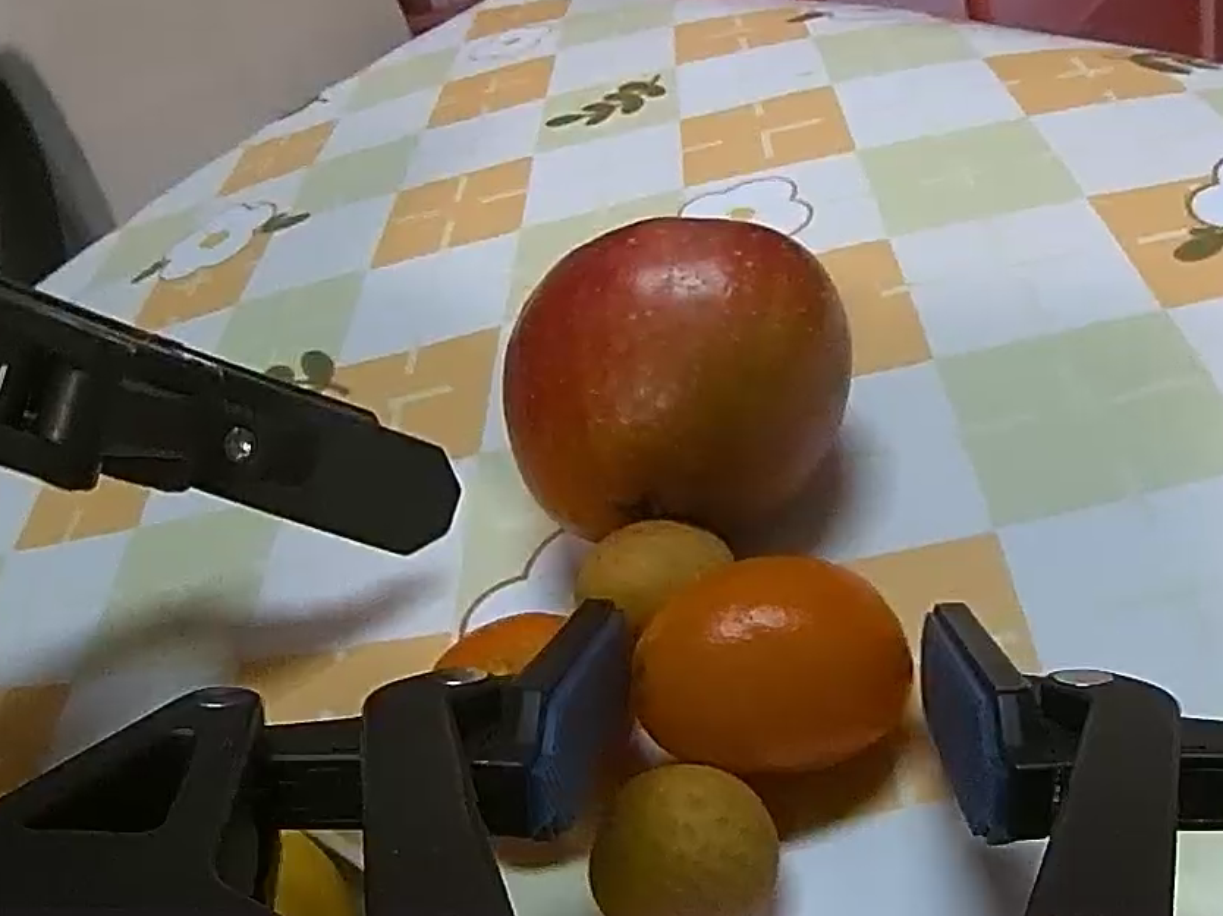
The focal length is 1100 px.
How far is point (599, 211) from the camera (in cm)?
34.6
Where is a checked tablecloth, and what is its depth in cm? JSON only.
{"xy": [1190, 374], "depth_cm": 22.8}
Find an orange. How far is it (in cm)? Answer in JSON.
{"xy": [772, 666], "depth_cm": 15.5}
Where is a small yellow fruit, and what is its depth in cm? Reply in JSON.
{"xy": [653, 567], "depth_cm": 18.1}
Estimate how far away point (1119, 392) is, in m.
0.229
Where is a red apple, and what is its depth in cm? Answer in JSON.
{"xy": [676, 374], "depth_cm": 18.7}
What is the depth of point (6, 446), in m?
0.108
